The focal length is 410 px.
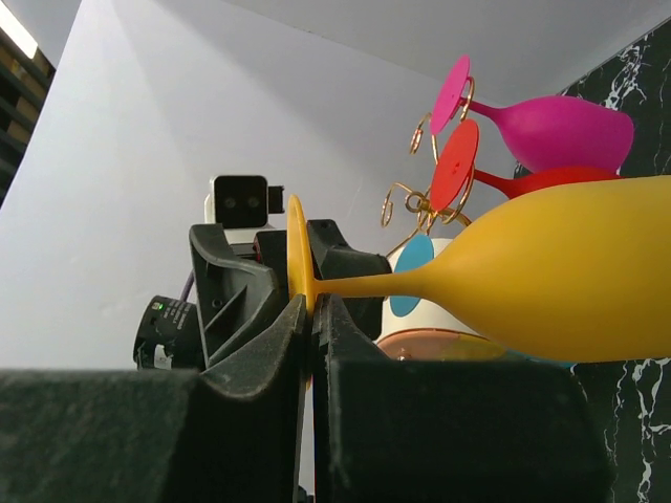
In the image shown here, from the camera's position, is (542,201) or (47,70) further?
(47,70)

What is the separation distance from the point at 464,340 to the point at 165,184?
1.971ft

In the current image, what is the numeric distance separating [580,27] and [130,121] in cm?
81.6

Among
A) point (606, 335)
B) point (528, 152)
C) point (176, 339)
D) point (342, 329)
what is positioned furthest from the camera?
point (528, 152)

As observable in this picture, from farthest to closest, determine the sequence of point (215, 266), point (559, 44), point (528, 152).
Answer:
1. point (559, 44)
2. point (528, 152)
3. point (215, 266)

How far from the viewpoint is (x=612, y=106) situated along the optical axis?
0.66 m

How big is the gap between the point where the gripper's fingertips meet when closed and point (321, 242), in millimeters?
121

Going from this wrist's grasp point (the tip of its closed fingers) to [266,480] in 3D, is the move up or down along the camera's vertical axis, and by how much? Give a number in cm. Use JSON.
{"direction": "down", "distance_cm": 1.9}

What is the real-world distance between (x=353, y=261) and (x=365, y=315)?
0.100 ft

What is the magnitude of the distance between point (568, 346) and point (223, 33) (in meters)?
0.88

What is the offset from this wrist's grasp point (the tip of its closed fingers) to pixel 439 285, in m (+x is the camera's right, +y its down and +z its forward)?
(0.050, -0.005, 0.017)

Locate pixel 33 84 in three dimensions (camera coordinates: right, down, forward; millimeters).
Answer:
(-1811, -1022, 2435)

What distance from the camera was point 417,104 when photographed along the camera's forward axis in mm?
896

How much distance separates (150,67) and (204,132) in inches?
6.36

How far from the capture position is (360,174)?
2.813 feet

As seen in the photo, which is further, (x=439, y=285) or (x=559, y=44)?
(x=559, y=44)

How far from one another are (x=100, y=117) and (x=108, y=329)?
0.39 m

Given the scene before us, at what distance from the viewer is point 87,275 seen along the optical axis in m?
0.74

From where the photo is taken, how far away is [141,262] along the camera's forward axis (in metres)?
0.76

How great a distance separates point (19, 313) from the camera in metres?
0.71

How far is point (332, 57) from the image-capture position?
0.87 metres

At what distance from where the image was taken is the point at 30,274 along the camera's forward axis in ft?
2.37

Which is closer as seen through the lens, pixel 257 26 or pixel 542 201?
pixel 542 201

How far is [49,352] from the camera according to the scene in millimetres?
719

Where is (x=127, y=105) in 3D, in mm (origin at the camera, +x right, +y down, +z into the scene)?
(-397, -286, 777)

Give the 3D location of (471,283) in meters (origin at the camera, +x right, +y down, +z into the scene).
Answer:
(0.052, 0.011, 0.159)

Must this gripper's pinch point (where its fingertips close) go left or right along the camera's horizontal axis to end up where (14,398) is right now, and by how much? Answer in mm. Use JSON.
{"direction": "left", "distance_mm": 17}
